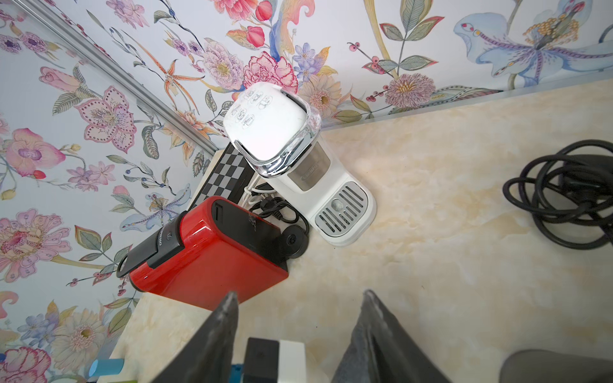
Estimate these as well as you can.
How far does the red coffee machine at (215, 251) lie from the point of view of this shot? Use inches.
Maybe 12.4 inches.

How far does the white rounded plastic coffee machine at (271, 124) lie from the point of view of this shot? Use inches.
Maybe 9.6 inches.

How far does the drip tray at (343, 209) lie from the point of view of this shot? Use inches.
Maybe 15.5 inches.

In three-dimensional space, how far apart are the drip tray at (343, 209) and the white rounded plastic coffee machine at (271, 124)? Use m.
0.216 metres

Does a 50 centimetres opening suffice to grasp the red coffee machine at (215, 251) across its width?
Yep.

